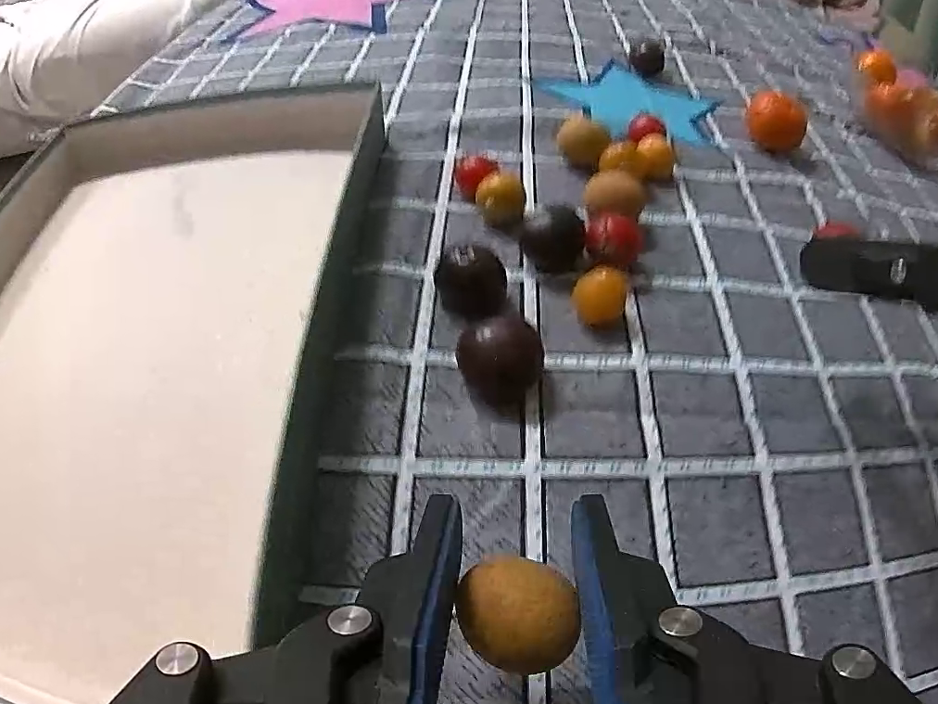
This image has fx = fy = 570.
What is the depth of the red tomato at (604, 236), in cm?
22.6
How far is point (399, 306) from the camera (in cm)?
21.2
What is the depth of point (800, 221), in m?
0.265
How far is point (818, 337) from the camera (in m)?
0.217
